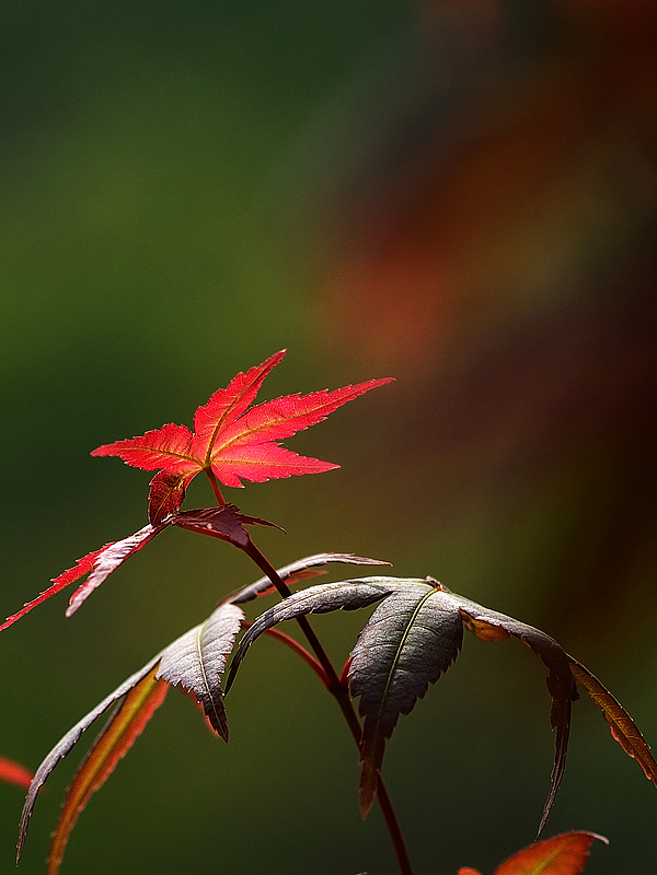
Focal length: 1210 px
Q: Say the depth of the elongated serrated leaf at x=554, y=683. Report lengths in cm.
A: Depth: 16.9 cm.
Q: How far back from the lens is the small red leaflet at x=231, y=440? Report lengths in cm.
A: That's 19.5 cm.
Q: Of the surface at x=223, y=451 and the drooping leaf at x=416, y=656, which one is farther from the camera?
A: It would be the surface at x=223, y=451.
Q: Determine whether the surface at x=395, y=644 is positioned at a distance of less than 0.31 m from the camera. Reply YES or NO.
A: YES
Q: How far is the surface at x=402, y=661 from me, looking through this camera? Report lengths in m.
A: 0.162 m or so.
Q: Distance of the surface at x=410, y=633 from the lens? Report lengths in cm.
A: Depth: 16.7 cm.
